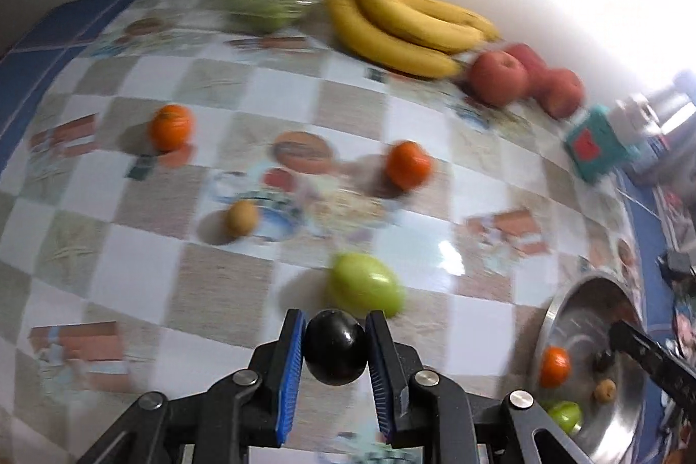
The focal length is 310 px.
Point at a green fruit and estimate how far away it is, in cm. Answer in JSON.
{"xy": [361, 285], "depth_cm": 18.2}
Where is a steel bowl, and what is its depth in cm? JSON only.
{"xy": [580, 315], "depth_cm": 24.3}
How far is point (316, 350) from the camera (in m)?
0.10
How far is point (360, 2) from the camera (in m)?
0.27
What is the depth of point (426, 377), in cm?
7.4
